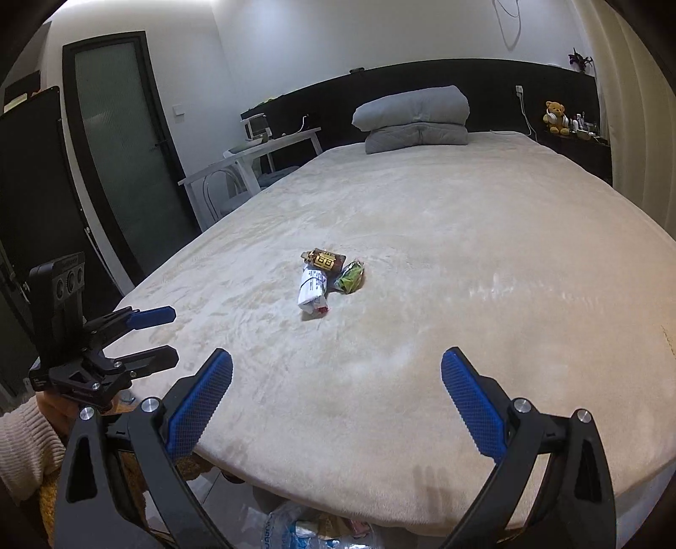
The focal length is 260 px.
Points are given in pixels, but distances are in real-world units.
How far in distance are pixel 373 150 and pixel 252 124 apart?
2.937 ft

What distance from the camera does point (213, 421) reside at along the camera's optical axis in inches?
10.10

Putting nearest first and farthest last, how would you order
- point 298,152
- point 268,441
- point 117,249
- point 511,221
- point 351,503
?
point 351,503, point 268,441, point 511,221, point 117,249, point 298,152

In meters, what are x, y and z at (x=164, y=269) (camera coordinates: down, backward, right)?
(-0.032, -0.650, -0.501)

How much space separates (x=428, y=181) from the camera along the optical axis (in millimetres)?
678

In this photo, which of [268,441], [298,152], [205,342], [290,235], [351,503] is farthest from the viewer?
[298,152]

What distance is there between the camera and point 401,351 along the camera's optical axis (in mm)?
253

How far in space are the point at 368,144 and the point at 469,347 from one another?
147.7 cm

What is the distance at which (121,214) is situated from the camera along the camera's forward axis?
3.586ft

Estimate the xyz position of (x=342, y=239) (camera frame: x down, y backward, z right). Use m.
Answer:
(-0.079, -0.497, 0.016)

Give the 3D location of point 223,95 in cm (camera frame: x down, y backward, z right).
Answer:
(-160.5, -167.1, -96.0)

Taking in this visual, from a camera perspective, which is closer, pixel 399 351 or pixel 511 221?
pixel 399 351

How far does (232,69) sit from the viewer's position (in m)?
1.665

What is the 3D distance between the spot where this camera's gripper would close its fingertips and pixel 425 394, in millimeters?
133

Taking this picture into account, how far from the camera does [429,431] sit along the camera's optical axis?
0.605 ft

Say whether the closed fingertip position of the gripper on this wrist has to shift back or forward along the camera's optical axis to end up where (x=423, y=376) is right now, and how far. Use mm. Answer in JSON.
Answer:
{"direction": "forward", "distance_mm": 94}

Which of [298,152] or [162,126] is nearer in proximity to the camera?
[162,126]

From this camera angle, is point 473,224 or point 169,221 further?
point 169,221

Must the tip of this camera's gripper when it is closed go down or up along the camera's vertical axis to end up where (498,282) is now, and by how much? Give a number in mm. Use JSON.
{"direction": "up", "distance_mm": 34}

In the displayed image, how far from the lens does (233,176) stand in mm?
1737

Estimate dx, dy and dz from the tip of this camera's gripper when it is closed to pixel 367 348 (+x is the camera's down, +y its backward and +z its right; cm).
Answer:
(3.6, -13.9, 3.4)

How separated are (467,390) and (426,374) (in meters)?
0.154

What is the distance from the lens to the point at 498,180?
1.901ft

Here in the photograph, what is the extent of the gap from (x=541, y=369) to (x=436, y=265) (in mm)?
212

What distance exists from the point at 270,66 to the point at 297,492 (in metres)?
2.523

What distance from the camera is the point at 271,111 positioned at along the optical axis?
6.030ft

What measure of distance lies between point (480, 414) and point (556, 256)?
1.201ft
